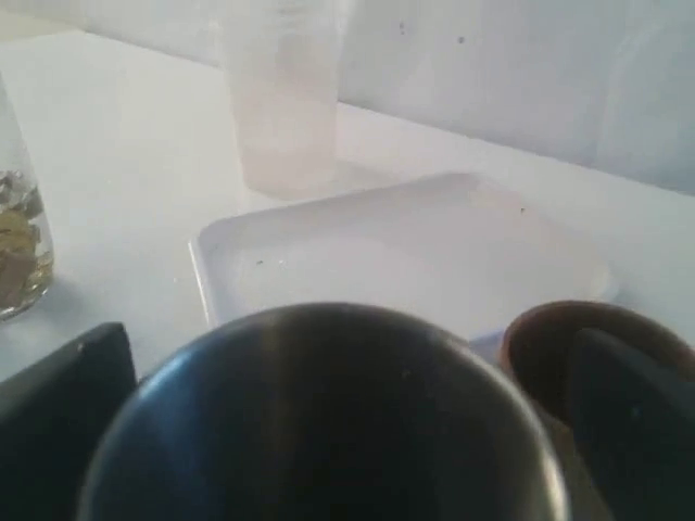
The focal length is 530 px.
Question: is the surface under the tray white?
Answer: Yes, the surface is white.

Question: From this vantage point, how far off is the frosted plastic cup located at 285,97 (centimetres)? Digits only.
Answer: 42.4

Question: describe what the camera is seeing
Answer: A white tray on a white surface with a translucent cup behind it, a clear container holding small pieces at the left, a brown round-rimmed object at the right, and a large dark rounded object up close between dark gripper fingers.

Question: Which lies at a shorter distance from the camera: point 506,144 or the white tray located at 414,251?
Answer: white tray located at 414,251

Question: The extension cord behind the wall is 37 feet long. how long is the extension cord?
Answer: The extension cord is 37 feet long.

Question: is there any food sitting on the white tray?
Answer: No, the white tray has no food on it.

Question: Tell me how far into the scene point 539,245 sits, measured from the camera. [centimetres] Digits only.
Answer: 37.0

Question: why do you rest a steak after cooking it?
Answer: Resting lets the juices settle so less runs out when you cut it.

